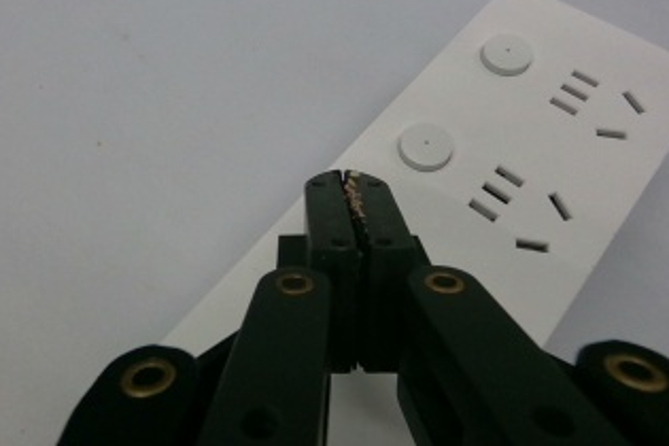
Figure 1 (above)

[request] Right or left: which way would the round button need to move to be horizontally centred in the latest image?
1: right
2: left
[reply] 2
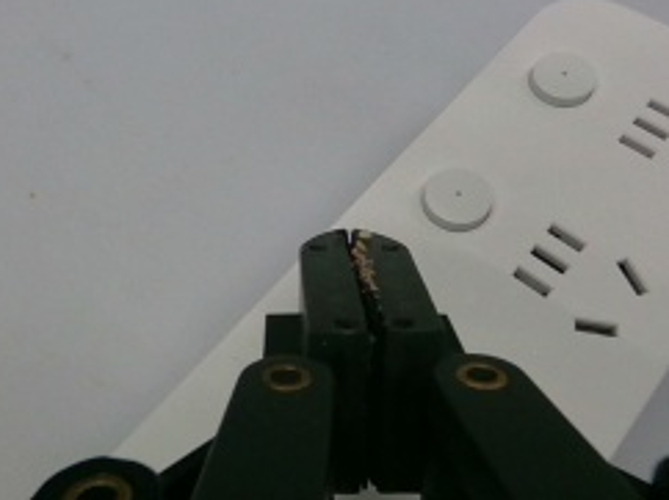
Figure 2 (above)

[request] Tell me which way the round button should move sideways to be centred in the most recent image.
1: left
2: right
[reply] 1
